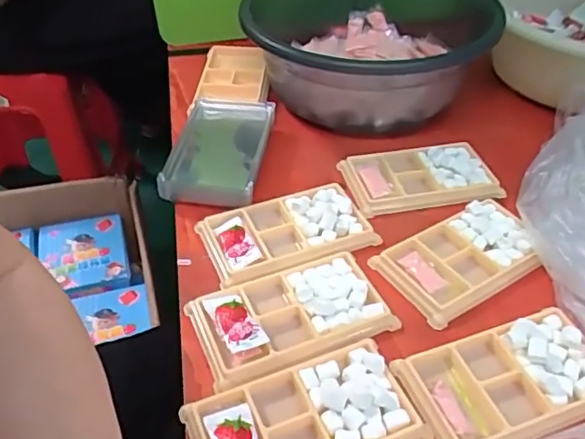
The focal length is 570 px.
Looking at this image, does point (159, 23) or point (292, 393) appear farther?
point (159, 23)

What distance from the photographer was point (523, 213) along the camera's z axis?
476 mm

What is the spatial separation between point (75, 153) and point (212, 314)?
32.35 inches

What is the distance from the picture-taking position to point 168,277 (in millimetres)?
1431

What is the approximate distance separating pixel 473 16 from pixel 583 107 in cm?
21.8

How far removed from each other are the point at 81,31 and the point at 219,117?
2.629ft

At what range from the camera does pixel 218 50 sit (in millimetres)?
687

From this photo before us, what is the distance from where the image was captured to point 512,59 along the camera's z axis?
610 millimetres

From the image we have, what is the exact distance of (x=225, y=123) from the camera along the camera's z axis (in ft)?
1.904

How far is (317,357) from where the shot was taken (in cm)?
38.6

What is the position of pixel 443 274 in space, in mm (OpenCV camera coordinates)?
(117, 42, 443)

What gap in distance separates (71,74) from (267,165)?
2.864 feet

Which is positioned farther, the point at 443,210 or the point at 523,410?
the point at 443,210

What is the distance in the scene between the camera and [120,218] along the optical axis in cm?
104.2

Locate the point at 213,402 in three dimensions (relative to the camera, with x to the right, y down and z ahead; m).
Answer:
(-0.049, 0.114, 0.358)

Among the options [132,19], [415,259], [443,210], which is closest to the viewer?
[415,259]

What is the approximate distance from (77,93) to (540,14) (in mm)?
998

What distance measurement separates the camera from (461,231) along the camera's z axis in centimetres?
47.6

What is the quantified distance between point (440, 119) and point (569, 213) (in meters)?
0.193

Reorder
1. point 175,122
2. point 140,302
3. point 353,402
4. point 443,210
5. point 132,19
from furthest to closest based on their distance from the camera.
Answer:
point 132,19 > point 140,302 > point 175,122 > point 443,210 > point 353,402

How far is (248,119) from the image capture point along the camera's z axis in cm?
57.4

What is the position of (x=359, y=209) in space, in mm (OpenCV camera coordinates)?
(58, -9, 499)

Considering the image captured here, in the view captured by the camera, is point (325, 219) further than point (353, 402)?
Yes
